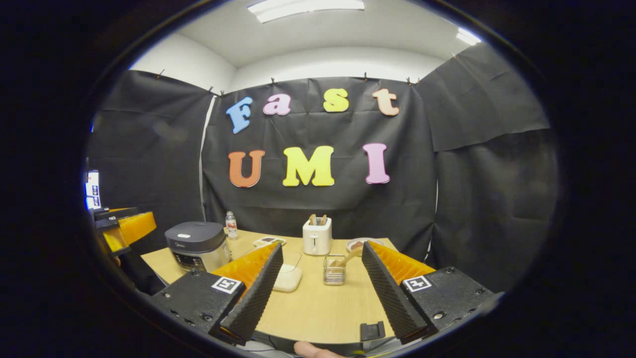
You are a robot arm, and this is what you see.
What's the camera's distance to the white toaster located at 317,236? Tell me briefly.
The camera sees the white toaster located at 317,236 at a depth of 690 mm.
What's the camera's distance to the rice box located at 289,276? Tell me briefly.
The camera sees the rice box located at 289,276 at a depth of 476 mm.
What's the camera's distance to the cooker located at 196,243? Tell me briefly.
The camera sees the cooker located at 196,243 at a depth of 367 mm.
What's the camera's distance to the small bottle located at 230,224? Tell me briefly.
The camera sees the small bottle located at 230,224 at a depth of 813 mm.
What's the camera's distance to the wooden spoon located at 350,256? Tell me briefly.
The camera sees the wooden spoon located at 350,256 at a depth of 438 mm.
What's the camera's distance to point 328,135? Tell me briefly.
The camera sees point 328,135 at a depth of 1112 mm.
